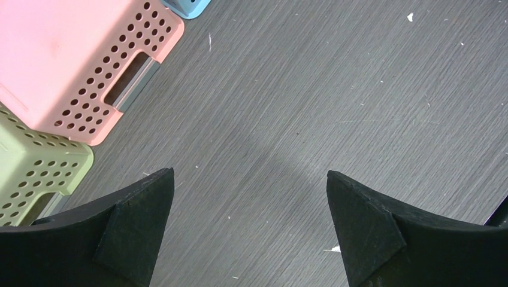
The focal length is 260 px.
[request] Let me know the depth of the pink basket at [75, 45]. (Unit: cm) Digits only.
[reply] 26.4
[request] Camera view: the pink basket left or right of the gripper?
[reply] left
